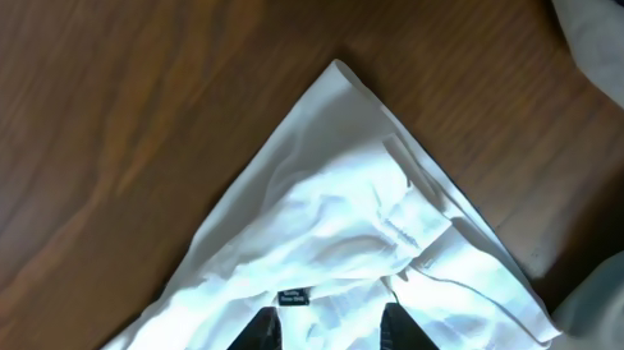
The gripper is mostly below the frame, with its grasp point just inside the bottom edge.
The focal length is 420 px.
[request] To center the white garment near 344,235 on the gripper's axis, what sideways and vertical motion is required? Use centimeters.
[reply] Right 0.8 centimeters and down 3.3 centimeters
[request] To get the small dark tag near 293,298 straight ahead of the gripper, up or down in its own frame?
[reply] Down
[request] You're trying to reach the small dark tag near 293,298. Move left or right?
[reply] Left
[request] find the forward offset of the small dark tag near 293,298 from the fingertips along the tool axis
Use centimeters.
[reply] About 10.7 centimeters
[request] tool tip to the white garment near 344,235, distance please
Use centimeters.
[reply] About 10.6 centimeters
